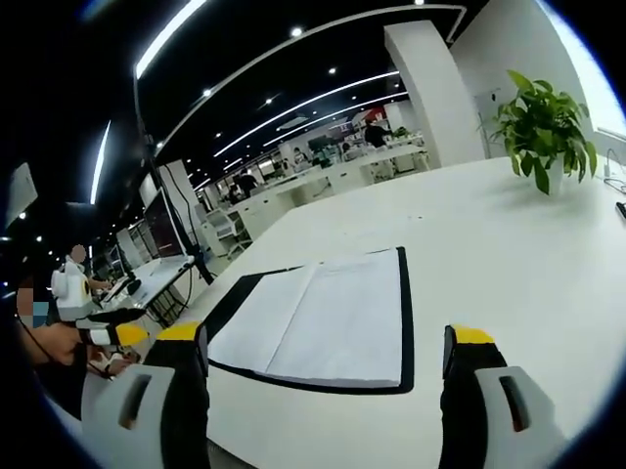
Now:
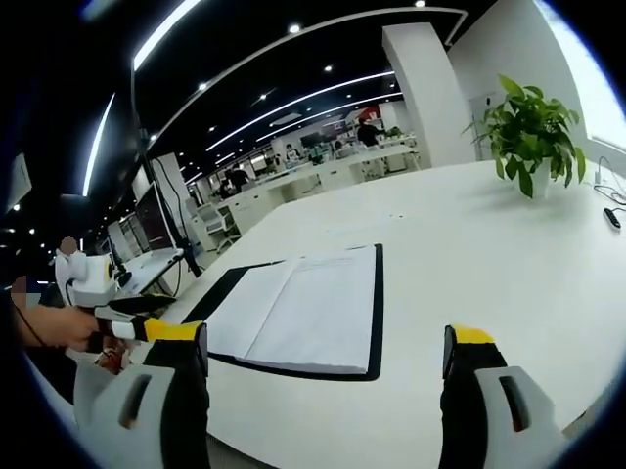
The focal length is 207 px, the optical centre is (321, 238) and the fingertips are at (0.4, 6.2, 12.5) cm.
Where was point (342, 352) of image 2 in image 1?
[373, 365]
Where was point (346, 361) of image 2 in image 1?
[378, 374]
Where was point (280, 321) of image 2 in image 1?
[302, 332]
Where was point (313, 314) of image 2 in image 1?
[338, 323]
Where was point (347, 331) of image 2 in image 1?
[377, 342]
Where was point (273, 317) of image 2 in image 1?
[294, 327]
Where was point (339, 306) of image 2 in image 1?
[366, 314]
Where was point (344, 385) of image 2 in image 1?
[376, 399]
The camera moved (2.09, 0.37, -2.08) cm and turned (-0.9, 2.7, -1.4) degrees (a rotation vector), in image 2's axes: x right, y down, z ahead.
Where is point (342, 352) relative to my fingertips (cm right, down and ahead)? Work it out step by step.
In image 1: (373, 365)
Lens distortion: too large to triangulate
Estimated depth ≈ 23.4 cm
Right of the camera ≈ 2.6 cm
Down from the camera ≈ 14.5 cm
Offset = (right, down, depth) − fingertips = (2.6, 14.5, 23.4) − (0.4, 6.2, 12.5) = (2.2, 8.3, 10.9) cm
Between the fingers? no
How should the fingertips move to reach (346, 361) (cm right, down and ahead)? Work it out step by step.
In image 1: (378, 374)
Lens distortion: too large to triangulate
Estimated depth ≈ 21.8 cm
Right of the camera ≈ 3.1 cm
Down from the camera ≈ 14.9 cm
Offset = (right, down, depth) − fingertips = (3.1, 14.9, 21.8) − (0.4, 6.2, 12.5) = (2.7, 8.7, 9.3) cm
Between the fingers? no
